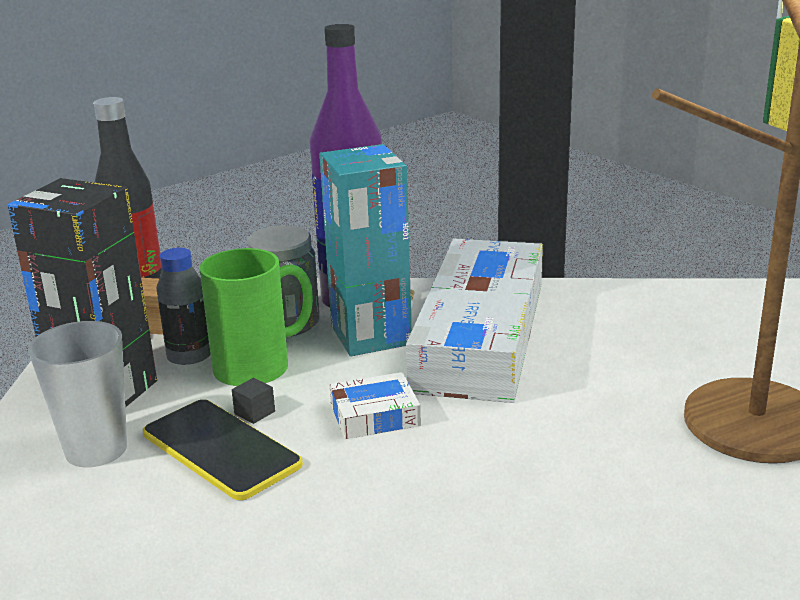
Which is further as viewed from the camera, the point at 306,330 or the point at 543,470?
the point at 306,330

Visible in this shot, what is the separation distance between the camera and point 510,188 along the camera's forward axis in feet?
9.281

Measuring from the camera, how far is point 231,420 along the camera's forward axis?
0.943 meters

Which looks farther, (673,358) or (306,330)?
(306,330)

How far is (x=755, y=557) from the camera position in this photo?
77.0cm

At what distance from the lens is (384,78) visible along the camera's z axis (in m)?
4.584

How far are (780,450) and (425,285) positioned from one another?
1.517ft

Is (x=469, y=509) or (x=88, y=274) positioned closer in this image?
(x=469, y=509)

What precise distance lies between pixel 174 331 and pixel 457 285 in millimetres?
289

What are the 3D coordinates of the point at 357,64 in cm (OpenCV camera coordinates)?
(-18.2, -100.7, 446.8)

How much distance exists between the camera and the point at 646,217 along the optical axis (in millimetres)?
3654

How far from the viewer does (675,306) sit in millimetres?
1134

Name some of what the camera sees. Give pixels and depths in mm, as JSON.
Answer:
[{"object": "box", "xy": [476, 321], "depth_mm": 1000}, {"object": "mug", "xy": [249, 314], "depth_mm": 979}]

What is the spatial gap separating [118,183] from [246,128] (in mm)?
3197

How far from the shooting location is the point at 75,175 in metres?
3.843

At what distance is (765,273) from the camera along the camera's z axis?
3220 mm

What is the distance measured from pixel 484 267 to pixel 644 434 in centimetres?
27.6

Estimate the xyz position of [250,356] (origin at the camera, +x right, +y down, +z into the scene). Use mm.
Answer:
(-143, 54, 998)
